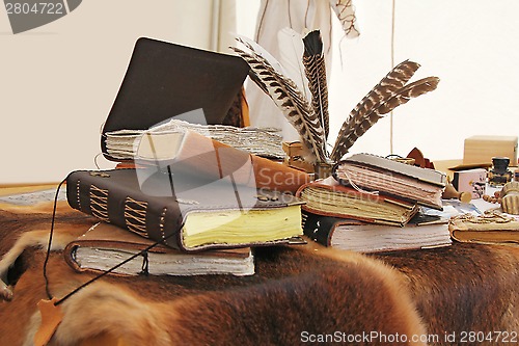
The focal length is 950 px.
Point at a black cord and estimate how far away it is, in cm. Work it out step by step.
Pixel: (50, 239)
Opposite edges: (49, 299), (63, 179)
Span in the image = sqrt((63 - 49)^2 + (299 - 179)^2) = 121 px
Real span: about 16.3 cm
Distance = focal length * real span / span in the image = 950 * 16.3 / 121 = 128.0 cm
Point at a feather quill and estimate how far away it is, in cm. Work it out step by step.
Pixel: (284, 97)
Opposite edges: (241, 37), (326, 159)
Span in the image = sqrt((326 - 241)^2 + (159 - 37)^2) = 149 px
Real span: about 22.9 cm
Distance = focal length * real span / span in the image = 950 * 22.9 / 149 = 146.0 cm
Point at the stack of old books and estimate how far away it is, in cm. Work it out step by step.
Pixel: (375, 206)
Opposite edges: (304, 205), (441, 207)
Span in the image = sqrt((441 - 304)^2 + (207 - 205)^2) = 137 px
Real span: about 19.2 cm
Distance = focal length * real span / span in the image = 950 * 19.2 / 137 = 133.1 cm
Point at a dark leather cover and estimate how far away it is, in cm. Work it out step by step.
Pixel: (164, 202)
Opposite edges: (66, 193), (299, 204)
Span in the image = sqrt((299 - 66)^2 + (204 - 193)^2) = 233 px
Real span: about 30.5 cm
Distance = focal length * real span / span in the image = 950 * 30.5 / 233 = 124.4 cm
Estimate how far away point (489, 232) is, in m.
1.411
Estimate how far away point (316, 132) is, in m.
1.483
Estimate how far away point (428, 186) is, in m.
1.319
